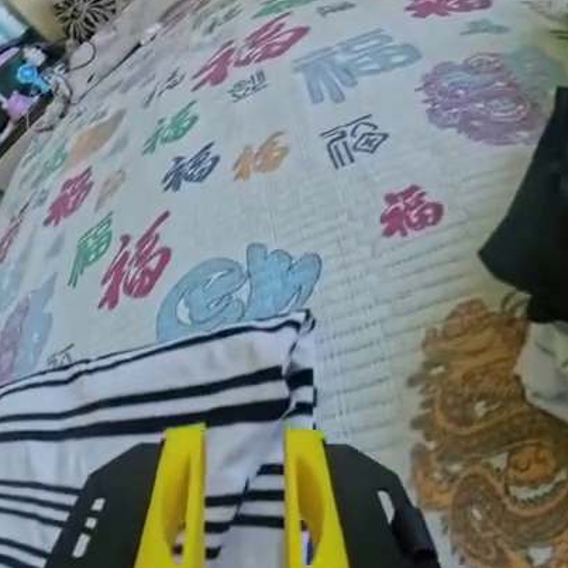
The estimated depth of the surface at (68, 441) from the camera is 37.2 centimetres.
The surface at (41, 357) is at a depth of 49.1 centimetres.
From the lens, the surface at (127, 143) is about 72.6 centimetres away.
The straight-line distance between the surface at (66, 446) and the surface at (560, 323) is 45.7 centimetres.
The surface at (66, 446) lies at roughly 37.0 centimetres from the camera.
Looking through the camera, the surface at (560, 323) is about 18.3 centimetres away.
Along the camera's viewing axis, the surface at (433, 482) is 20.4 centimetres out.
The Euclidean distance from the surface at (127, 143) to the surface at (23, 431) measures 54.9 centimetres.
